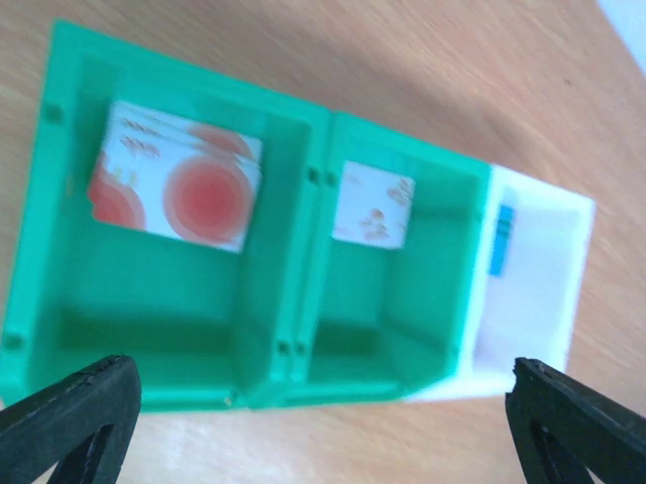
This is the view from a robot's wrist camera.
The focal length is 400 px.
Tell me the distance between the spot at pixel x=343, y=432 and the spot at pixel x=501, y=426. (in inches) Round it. ~8 inches
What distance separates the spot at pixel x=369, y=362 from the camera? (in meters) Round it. Somewhere near 0.30 meters.
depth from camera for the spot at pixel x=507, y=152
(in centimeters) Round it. Roughly 37 centimeters from the viewpoint.
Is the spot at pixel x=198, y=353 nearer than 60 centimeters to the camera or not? Yes
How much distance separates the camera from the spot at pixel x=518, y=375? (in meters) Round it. It's about 0.09 meters away.
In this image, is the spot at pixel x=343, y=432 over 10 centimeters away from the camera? Yes
